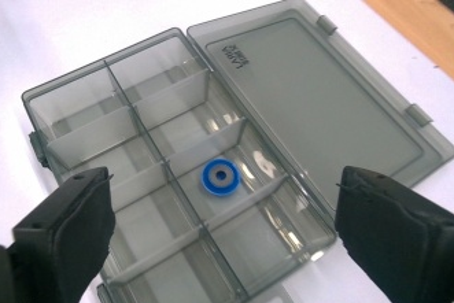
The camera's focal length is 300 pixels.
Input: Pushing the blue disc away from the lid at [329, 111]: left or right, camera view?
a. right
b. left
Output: b
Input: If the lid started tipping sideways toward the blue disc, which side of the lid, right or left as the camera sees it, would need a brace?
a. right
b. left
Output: b
